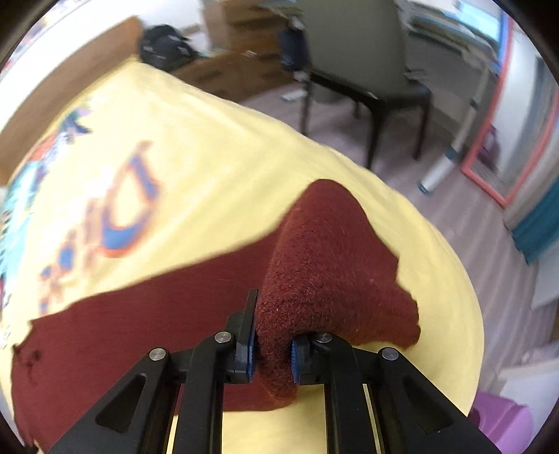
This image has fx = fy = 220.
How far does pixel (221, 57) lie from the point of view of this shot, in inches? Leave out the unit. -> 39.1
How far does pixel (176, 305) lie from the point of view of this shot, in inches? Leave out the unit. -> 7.4
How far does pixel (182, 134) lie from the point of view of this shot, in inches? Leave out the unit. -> 13.6
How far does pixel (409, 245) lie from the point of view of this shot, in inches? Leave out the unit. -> 8.3
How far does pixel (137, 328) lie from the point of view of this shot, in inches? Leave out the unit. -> 7.0
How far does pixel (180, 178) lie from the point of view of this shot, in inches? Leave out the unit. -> 11.1
